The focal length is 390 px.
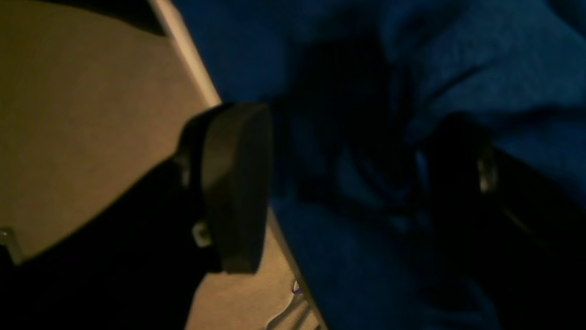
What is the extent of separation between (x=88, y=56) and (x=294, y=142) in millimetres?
1426

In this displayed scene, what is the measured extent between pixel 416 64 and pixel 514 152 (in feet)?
0.148

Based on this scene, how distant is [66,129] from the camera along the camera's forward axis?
4.842ft

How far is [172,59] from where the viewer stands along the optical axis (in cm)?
121.1

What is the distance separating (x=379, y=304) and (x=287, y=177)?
6.5 centimetres

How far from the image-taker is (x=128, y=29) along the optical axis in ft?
4.182

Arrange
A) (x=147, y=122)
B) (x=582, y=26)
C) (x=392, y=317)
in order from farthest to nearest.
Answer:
(x=147, y=122) > (x=392, y=317) > (x=582, y=26)

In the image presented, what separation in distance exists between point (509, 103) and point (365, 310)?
98 mm

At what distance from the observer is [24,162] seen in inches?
63.67

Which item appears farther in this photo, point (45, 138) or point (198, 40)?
point (45, 138)

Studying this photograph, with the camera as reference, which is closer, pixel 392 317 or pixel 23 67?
pixel 392 317

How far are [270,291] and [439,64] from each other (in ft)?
3.445

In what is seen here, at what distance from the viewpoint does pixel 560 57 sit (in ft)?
0.369

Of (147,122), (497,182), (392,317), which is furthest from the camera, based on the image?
(147,122)

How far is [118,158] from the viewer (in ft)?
4.503

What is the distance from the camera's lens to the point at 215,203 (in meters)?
0.089

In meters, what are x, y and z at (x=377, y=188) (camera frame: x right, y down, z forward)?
(0.033, 0.009, 0.148)

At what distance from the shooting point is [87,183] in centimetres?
146.3

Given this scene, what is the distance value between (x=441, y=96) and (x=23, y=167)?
1841 millimetres

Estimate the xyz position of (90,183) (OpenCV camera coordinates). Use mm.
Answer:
(-696, 65, 1458)

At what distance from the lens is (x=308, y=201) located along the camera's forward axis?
163 mm

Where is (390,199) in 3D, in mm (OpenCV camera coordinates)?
(38, 13, 146)
